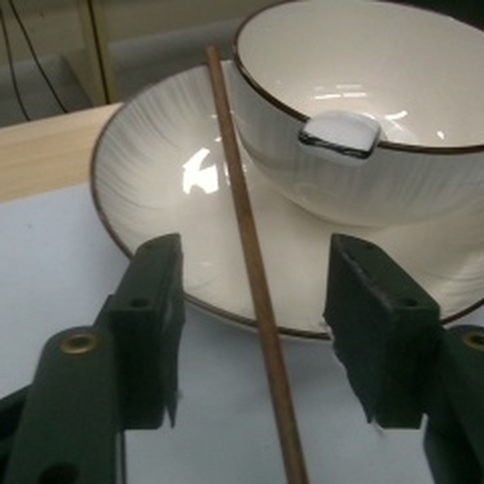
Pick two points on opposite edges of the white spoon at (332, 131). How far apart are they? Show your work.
Physical span ≈ 1.8 cm
Edges: (306, 121), (374, 147)
Span in the image = sqrt((374 - 306)^2 + (147 - 121)^2) = 73 px
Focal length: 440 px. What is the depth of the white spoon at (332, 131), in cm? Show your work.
Depth = focal length * physical span / span in the image = 440 * 1.8 / 73 = 10.8 cm
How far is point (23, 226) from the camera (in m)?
0.20
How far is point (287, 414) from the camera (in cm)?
11.1
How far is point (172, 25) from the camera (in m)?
1.29
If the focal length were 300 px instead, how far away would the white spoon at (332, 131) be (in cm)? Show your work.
Depth = focal length * physical span / span in the image = 300 * 1.8 / 73 = 7.4 cm
